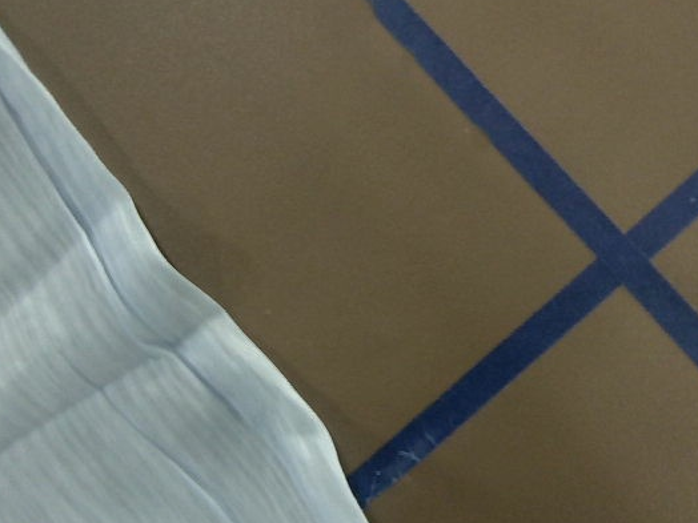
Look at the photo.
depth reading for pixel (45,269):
18.4 cm
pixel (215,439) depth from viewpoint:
17.8 cm
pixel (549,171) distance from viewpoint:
18.1 cm
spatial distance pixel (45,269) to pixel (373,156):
10.5 cm
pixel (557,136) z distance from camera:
18.1 cm
